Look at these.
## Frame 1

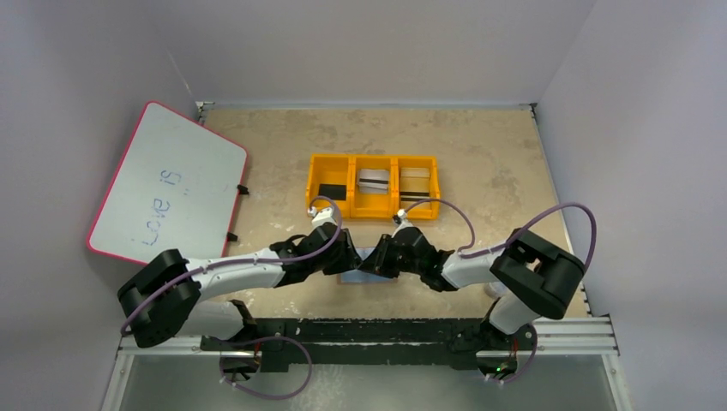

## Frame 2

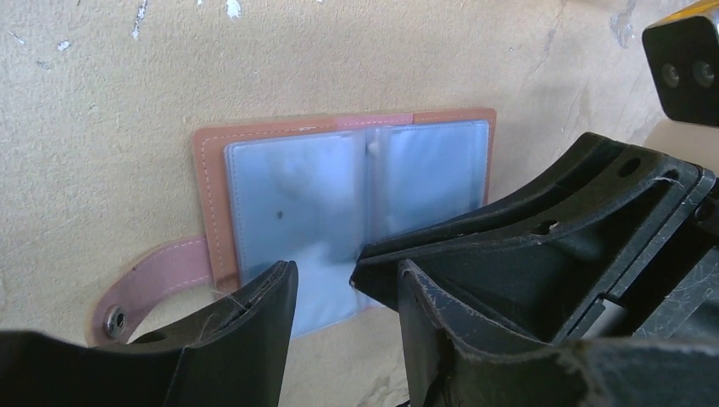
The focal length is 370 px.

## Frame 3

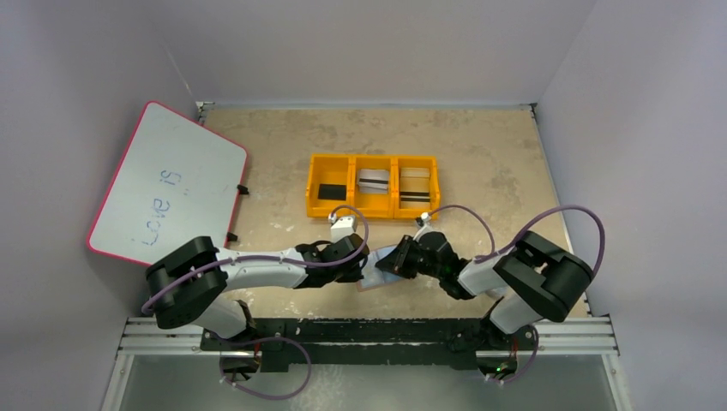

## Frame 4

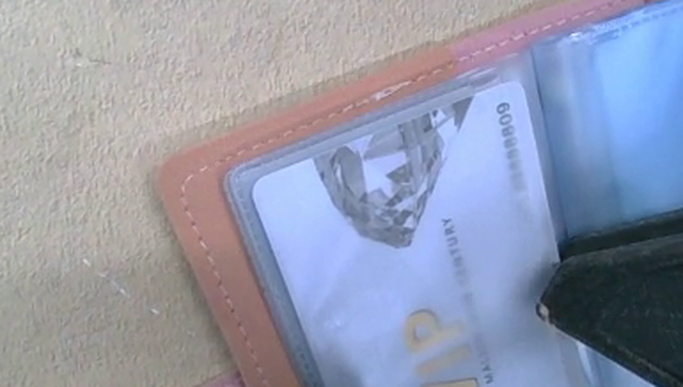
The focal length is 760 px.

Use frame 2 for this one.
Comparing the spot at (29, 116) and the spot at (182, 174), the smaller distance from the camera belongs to the spot at (29, 116).
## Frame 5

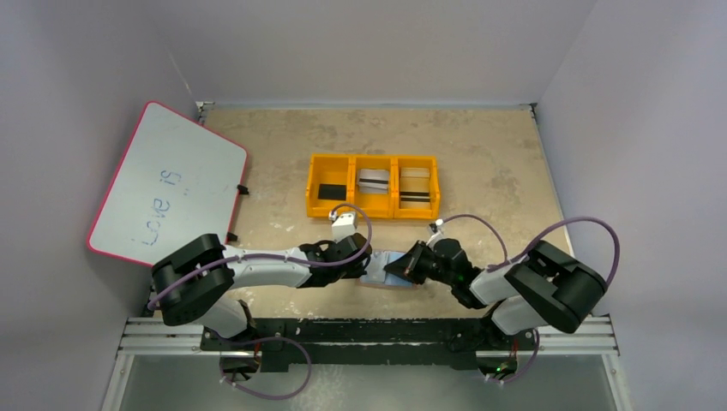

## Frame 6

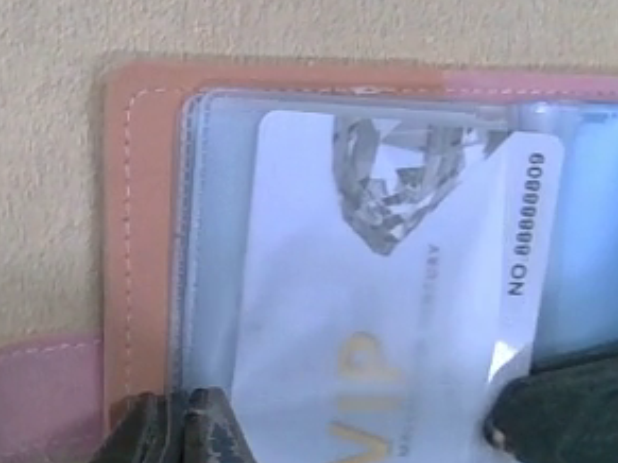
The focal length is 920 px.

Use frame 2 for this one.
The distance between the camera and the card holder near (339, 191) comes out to 6.5 inches.
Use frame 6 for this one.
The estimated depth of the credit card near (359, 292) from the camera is 6.1 inches.
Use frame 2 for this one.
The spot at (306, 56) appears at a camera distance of 5.8 inches.
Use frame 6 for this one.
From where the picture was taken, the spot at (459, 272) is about 6.4 inches away.
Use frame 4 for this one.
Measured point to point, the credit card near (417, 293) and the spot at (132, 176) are 2.2 inches apart.
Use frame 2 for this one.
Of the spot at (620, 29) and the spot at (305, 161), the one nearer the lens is the spot at (305, 161).
